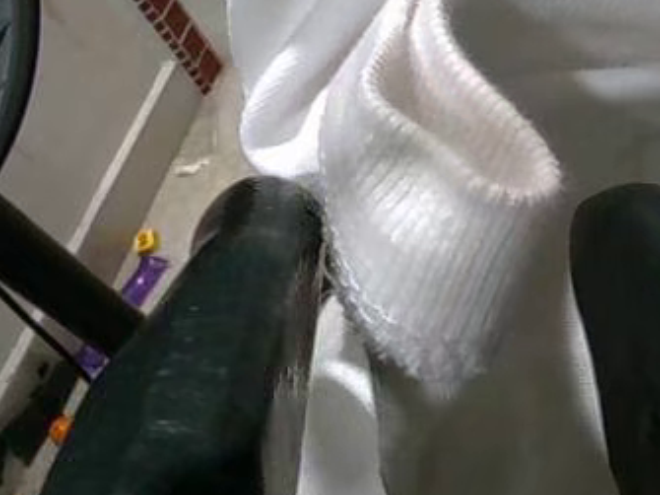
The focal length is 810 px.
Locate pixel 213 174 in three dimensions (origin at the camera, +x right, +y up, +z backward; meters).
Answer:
(-0.162, 0.104, -1.135)

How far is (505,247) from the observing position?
0.240ft

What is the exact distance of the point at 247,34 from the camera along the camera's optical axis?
11.8cm

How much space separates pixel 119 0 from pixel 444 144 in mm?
1107

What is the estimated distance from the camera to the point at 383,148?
3.04 inches

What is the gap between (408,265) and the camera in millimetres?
75

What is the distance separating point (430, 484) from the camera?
0.347 feet

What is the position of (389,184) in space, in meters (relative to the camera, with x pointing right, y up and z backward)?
(0.006, 0.006, -0.077)

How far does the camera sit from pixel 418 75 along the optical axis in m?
0.08

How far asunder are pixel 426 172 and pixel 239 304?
0.02 meters

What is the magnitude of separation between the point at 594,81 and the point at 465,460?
0.167 feet

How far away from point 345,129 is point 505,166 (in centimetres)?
1.9

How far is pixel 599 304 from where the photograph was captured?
7.8 cm

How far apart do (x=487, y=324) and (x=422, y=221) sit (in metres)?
0.01

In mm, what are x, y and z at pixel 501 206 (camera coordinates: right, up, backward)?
(16, 4, -71)

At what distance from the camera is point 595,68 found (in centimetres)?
9.7

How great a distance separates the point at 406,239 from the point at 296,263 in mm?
11

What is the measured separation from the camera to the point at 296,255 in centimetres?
7.3
